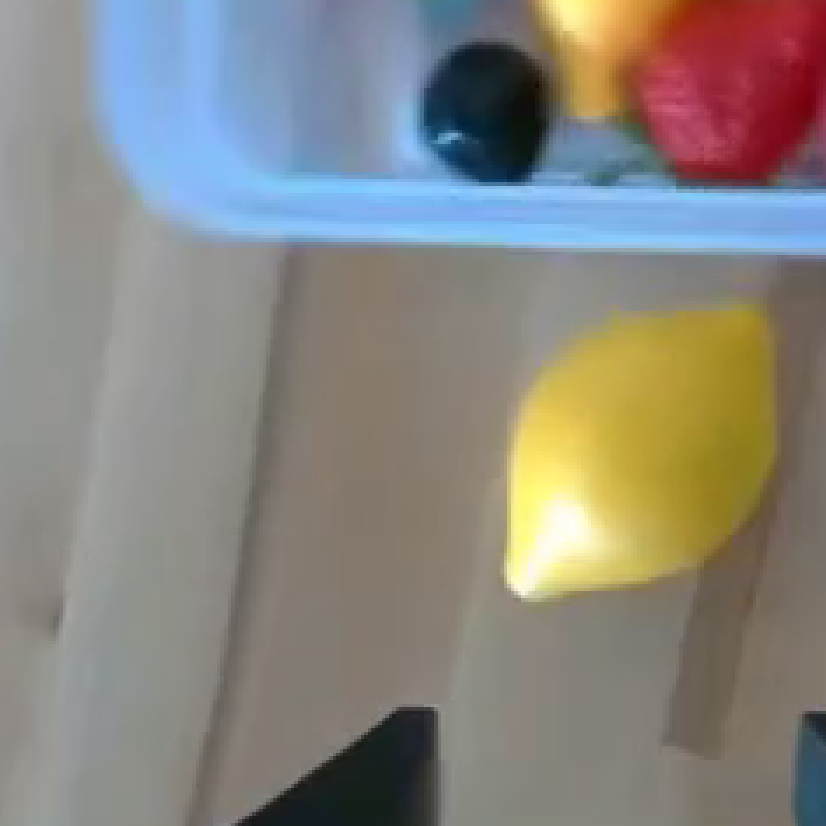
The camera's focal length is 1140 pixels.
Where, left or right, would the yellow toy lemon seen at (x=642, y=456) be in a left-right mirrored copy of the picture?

left

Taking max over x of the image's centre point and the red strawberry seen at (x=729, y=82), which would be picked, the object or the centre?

the object

